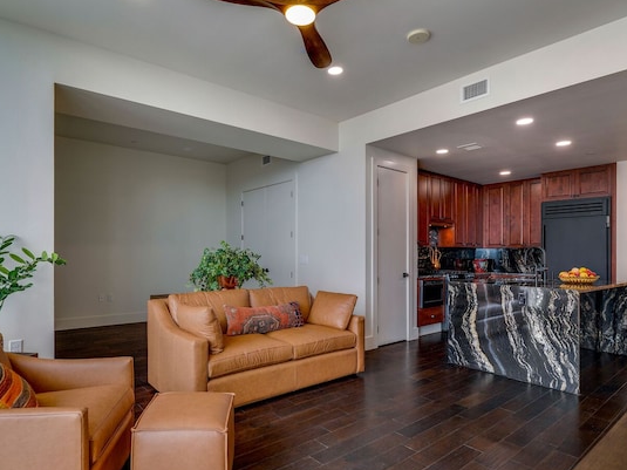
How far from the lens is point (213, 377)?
2840 millimetres

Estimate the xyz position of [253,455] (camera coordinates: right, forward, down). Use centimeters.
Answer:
(-37, 230, 136)

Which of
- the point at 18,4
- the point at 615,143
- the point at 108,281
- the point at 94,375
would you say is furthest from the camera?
the point at 108,281

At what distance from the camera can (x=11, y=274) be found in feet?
8.43

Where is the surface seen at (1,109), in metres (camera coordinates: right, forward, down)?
(-2.37, 2.82, -0.95)

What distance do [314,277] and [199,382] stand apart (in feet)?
9.45

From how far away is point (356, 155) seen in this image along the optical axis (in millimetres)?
4882

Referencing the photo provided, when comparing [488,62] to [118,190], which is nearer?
[488,62]

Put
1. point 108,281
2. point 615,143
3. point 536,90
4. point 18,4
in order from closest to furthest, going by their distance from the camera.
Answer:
point 18,4 < point 536,90 < point 615,143 < point 108,281

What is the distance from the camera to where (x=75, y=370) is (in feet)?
7.27

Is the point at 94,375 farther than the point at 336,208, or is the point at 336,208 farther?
the point at 336,208

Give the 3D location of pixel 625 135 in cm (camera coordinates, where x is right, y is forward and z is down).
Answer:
(349, 441, -111)

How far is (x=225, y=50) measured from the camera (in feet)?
10.6

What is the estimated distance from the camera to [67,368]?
2206 millimetres

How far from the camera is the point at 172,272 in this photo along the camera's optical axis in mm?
6877

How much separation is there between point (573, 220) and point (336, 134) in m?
3.90

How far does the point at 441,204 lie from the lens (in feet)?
21.0

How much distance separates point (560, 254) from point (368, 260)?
3.39 metres

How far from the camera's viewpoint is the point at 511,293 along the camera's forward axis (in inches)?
148

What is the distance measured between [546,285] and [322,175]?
2.99 metres

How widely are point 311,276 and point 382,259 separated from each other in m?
1.09

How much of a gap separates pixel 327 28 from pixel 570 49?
193cm

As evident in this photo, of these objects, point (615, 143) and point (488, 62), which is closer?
point (488, 62)
